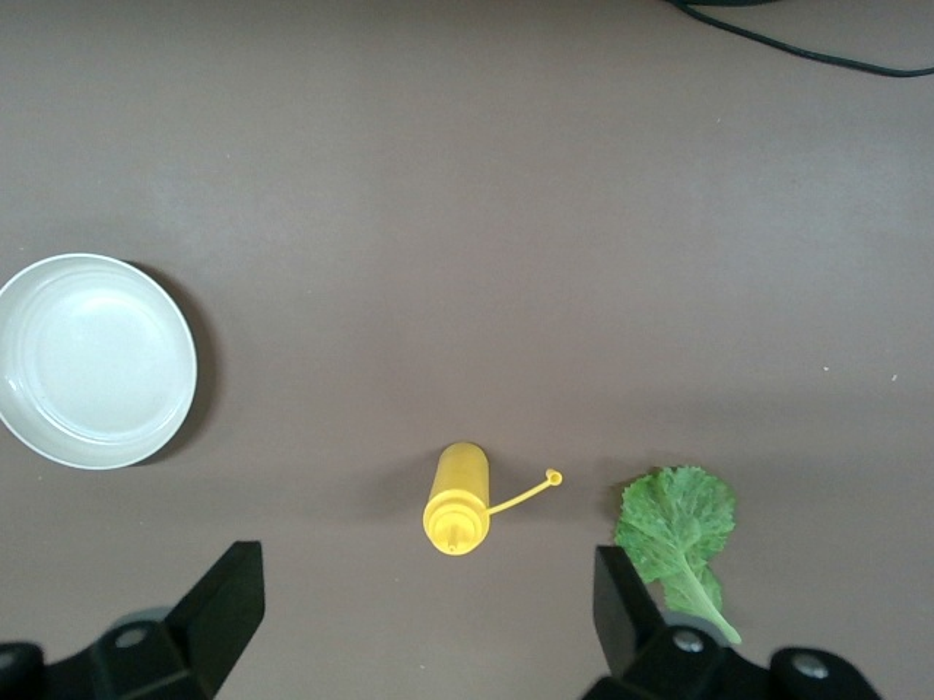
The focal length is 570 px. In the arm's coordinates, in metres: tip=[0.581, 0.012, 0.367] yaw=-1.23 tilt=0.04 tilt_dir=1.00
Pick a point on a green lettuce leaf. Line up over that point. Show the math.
Green lettuce leaf: at (676, 524)
Going straight down, the gripper lands at: (465, 382)
Offset right in the picture: about 0.194 m
Offset up in the picture: about -0.131 m
Picture right, in the arm's axes = (cos(yaw), sin(yaw)) = (cos(-1.23), sin(-1.23)) = (0.334, -0.942)
Picture up, in the arm's axes = (-sin(yaw), cos(yaw)) = (0.942, 0.334)
Move = offset right * picture right + offset up * picture up = 0.194 * (0.334, -0.942) + (-0.131) * (0.942, 0.334) = (-0.059, -0.227) m
Goal = tip + move = (0.581, 0.012) + (-0.059, -0.227) = (0.522, -0.215) m
Distance to move = sqrt((-0.059)^2 + (-0.227)^2) = 0.235 m
Lined up before the move (within 0.02 m)? 0.235 >= 0.02, so no
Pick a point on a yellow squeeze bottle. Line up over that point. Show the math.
Yellow squeeze bottle: at (458, 511)
Going straight down, the gripper lands at: (465, 382)
Offset right in the picture: about -0.002 m
Offset up in the picture: about -0.069 m
Picture right, in the arm's axes = (cos(yaw), sin(yaw)) = (cos(-1.23), sin(-1.23)) = (0.334, -0.942)
Picture up, in the arm's axes = (-sin(yaw), cos(yaw)) = (0.942, 0.334)
Move = offset right * picture right + offset up * picture up = -0.002 * (0.334, -0.942) + (-0.069) * (0.942, 0.334) = (-0.066, -0.021) m
Goal = tip + move = (0.581, 0.012) + (-0.066, -0.021) = (0.515, -0.009) m
Distance to move = sqrt((-0.066)^2 + (-0.021)^2) = 0.069 m
Lined up before the move (within 0.02 m)? 0.069 >= 0.02, so no
